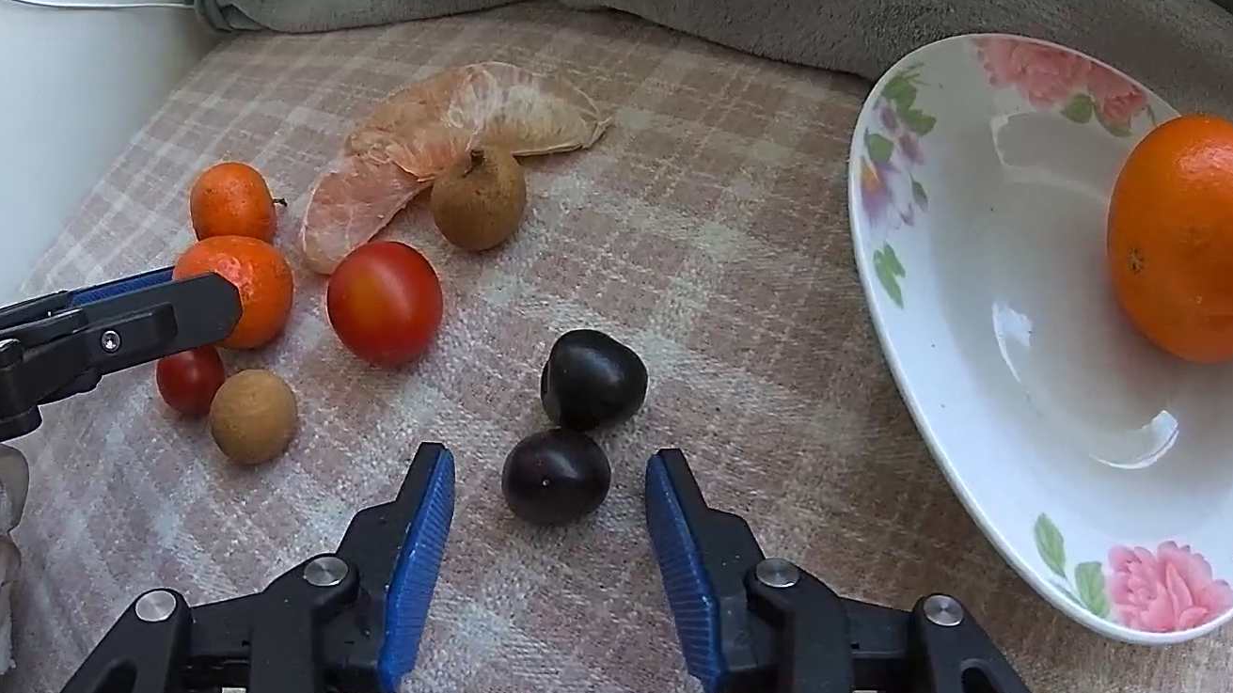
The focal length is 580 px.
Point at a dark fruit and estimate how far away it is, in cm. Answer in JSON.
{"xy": [594, 381], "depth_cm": 12.0}
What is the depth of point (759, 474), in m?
0.120
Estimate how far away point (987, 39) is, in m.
0.126
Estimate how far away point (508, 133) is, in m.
0.177
